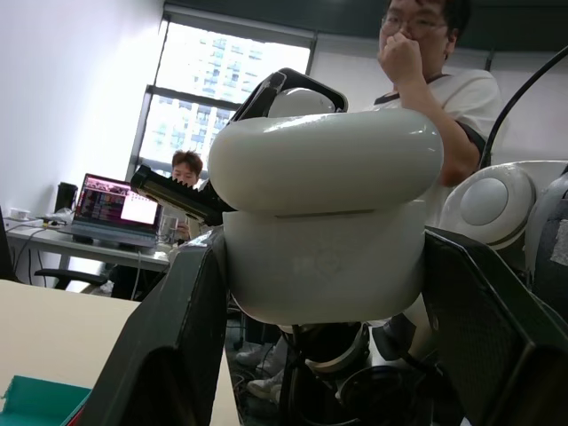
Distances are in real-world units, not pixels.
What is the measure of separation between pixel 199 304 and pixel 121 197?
5.478 ft

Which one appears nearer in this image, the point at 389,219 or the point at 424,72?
the point at 389,219

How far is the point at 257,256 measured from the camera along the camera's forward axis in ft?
0.30

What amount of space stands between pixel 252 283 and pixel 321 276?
0.060 feet

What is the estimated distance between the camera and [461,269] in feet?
0.24

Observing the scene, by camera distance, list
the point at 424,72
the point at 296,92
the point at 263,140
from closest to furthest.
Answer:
1. the point at 263,140
2. the point at 296,92
3. the point at 424,72

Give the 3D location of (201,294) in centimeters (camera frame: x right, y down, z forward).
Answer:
(-1.6, 1.6, 7.1)

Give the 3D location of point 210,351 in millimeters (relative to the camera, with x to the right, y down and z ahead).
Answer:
(-15, 29, 76)

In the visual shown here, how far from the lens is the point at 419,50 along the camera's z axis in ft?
2.65

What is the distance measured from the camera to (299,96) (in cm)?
15.9

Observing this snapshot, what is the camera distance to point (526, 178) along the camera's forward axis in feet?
0.75

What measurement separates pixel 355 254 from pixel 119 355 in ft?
0.18

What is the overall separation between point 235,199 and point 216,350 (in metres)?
0.04

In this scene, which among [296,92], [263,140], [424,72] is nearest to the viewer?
[263,140]

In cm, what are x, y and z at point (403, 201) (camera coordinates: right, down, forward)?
(3.0, -0.4, 8.3)

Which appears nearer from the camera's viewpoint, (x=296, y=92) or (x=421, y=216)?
(x=421, y=216)

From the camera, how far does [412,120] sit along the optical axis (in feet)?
0.26

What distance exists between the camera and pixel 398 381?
319 millimetres

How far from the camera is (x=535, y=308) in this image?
61 mm

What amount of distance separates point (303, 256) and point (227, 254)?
2.1 cm

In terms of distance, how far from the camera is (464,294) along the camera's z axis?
72 mm

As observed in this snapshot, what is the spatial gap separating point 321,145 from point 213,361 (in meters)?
0.05
